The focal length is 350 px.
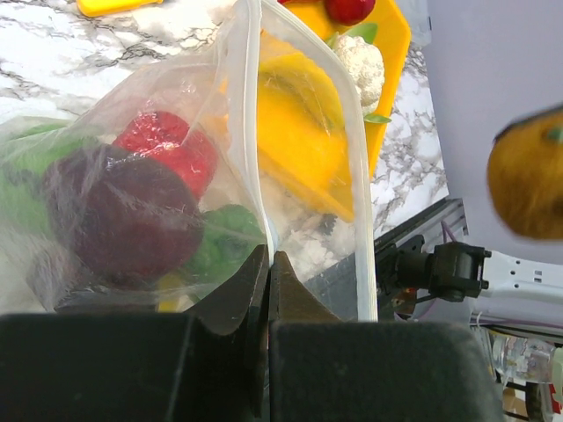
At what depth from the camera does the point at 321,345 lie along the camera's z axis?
0.032 m

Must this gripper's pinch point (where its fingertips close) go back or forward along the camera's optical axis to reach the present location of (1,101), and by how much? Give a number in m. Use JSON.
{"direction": "forward", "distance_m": 0.118}

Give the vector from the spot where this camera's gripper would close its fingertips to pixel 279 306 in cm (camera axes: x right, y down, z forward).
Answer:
(0.5, 0.4, -6.3)

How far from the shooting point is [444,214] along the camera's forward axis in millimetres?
765

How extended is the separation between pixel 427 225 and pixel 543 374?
616 millimetres

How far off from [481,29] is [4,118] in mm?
791

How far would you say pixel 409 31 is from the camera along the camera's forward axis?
22.46 inches

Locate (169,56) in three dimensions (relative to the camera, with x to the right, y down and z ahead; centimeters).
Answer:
(-12.0, -16.6, 35.8)

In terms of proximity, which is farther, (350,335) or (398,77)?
(398,77)

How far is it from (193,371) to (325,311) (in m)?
0.049

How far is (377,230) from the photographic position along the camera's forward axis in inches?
23.43

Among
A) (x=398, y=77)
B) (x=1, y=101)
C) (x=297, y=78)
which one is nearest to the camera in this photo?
(x=1, y=101)

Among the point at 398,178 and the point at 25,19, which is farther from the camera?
the point at 398,178

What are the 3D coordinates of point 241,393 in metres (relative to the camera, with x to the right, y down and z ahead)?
(-0.008, 0.034, 0.065)

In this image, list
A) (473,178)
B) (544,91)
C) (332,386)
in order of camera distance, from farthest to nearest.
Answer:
(473,178)
(544,91)
(332,386)

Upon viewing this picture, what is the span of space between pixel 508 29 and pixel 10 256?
0.837 m

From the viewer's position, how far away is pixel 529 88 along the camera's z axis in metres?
0.652

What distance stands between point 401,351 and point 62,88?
0.353m

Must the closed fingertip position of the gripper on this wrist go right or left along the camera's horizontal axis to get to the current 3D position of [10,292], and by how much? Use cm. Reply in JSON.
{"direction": "left", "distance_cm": 20.7}

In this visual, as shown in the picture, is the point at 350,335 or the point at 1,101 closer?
the point at 350,335

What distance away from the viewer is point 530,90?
65.2cm

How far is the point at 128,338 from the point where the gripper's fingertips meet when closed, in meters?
0.117

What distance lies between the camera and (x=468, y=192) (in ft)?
2.602

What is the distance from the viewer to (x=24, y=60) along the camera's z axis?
278mm

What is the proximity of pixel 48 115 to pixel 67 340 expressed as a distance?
1.067 ft

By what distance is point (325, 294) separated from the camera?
50.1cm

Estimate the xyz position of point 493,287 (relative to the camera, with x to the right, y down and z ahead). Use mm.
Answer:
(299, 103, 488)
